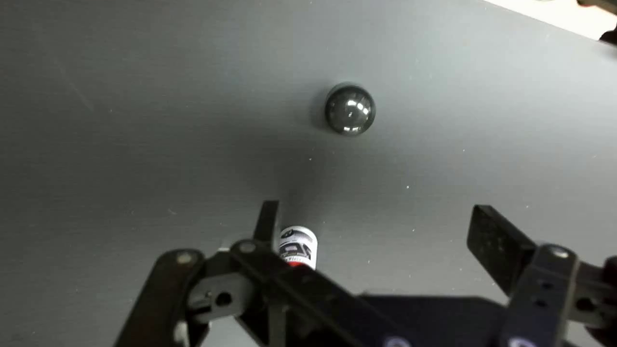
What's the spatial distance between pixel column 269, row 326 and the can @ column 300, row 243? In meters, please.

0.316 meters

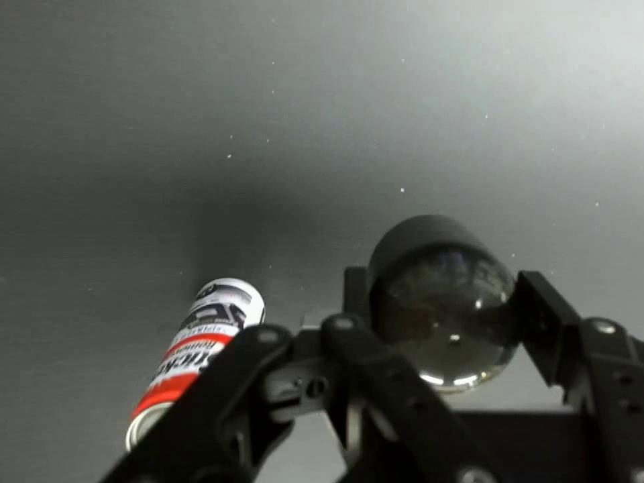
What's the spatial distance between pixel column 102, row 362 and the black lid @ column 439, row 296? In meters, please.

0.334 meters

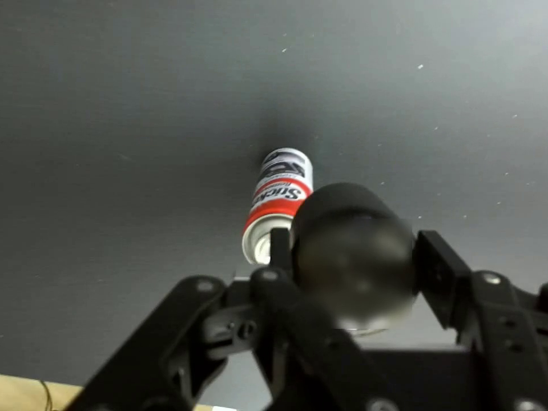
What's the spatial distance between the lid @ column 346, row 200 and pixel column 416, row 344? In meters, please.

0.414 meters

